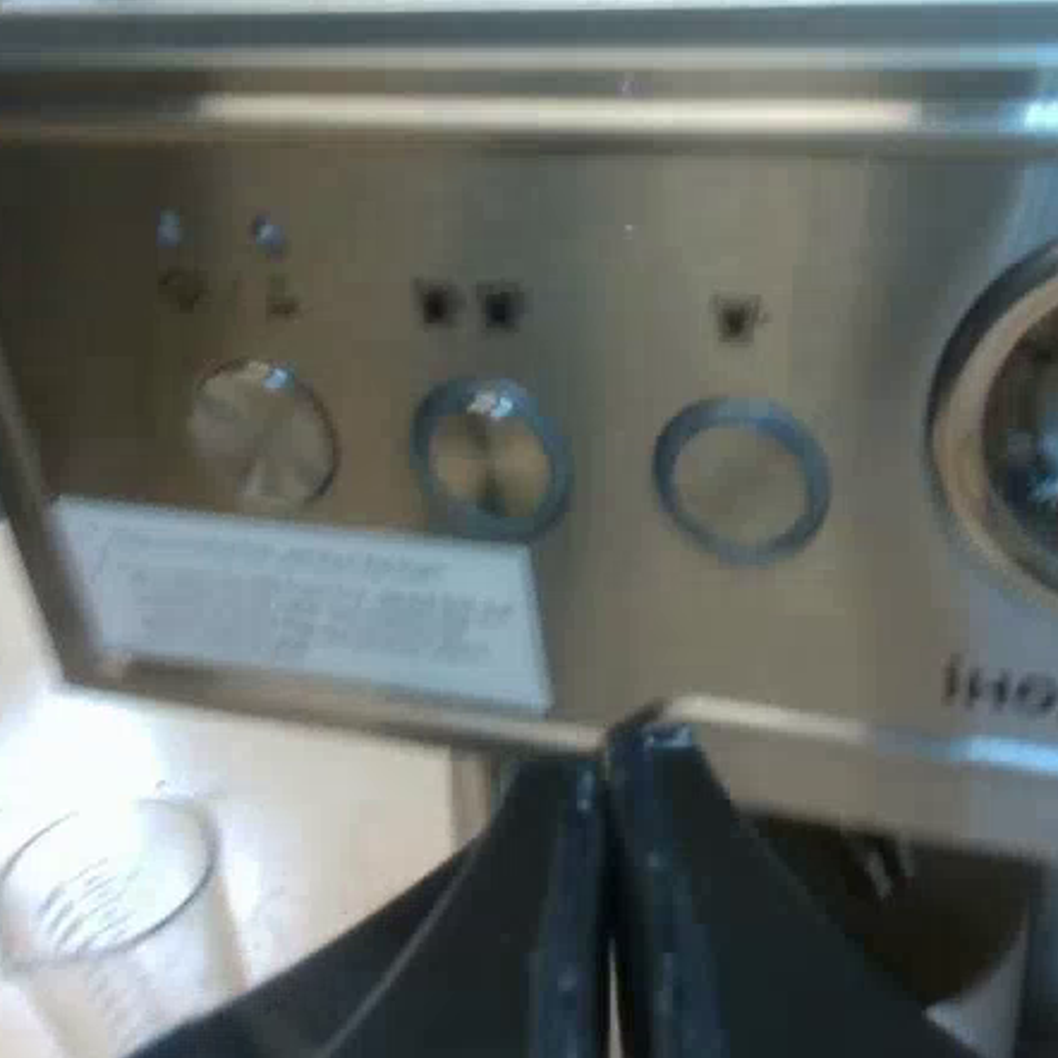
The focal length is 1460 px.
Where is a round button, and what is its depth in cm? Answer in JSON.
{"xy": [745, 482], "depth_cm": 16.2}
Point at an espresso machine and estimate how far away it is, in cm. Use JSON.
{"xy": [506, 338], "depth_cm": 16.2}
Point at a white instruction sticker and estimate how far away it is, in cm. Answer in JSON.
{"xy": [424, 613], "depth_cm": 18.8}
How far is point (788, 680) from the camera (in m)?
0.174
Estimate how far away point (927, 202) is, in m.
0.139
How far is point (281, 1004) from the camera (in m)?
0.200
